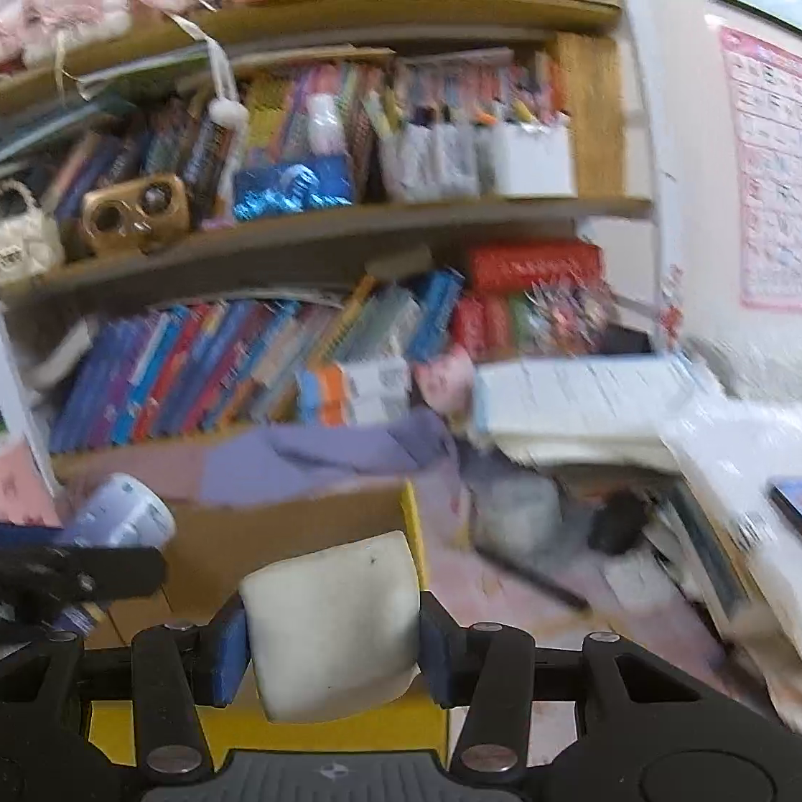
Query: Would you mind estimating how wide the white squashy block is, in centimetres?
Result: roughly 4.1 centimetres
